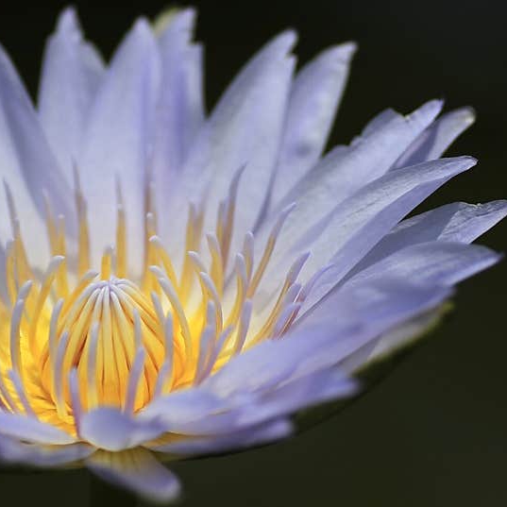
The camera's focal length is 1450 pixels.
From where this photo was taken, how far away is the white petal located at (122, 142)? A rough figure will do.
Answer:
22 cm
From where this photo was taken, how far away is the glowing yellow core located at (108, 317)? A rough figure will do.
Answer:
20 cm
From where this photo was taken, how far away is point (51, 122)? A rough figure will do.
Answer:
22 cm
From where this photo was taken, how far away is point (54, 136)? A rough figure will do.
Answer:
22 cm
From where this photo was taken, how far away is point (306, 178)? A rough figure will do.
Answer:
21 cm
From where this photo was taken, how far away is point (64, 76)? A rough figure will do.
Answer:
22 cm
